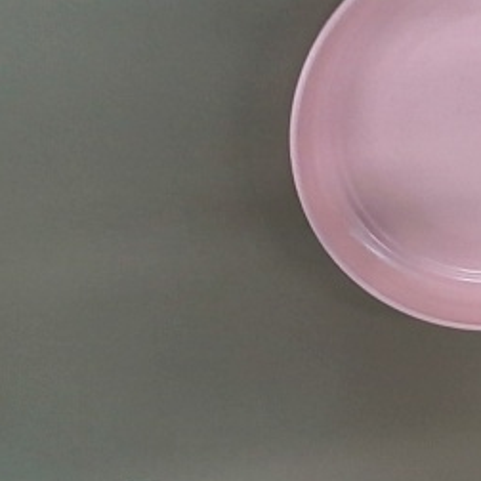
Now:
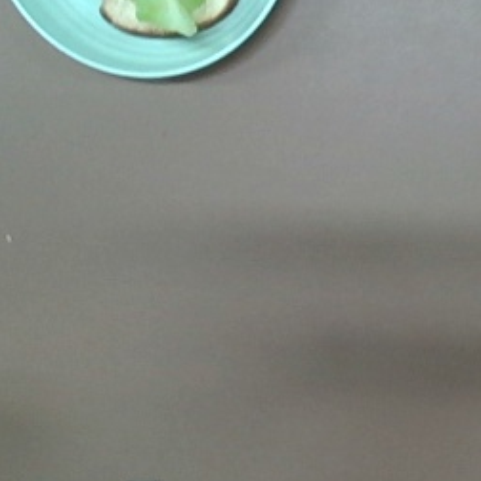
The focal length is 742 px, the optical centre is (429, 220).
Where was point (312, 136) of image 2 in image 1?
out of view
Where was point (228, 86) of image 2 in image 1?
out of view
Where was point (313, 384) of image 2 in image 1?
[293, 301]
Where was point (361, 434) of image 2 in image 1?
[367, 349]
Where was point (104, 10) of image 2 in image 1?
out of view
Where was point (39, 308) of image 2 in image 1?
out of view
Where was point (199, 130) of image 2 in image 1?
out of view
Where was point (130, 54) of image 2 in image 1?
out of view
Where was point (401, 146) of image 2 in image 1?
out of view
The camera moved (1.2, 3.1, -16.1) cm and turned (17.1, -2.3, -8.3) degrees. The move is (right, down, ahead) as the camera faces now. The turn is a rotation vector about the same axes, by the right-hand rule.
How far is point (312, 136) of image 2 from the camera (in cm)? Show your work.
Same point in image 1: out of view, so can't triangulate
Estimated depth ≈ 50.7 cm
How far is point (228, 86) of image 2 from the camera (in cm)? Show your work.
Same point in image 1: out of view, so can't triangulate
Estimated depth ≈ 50.3 cm
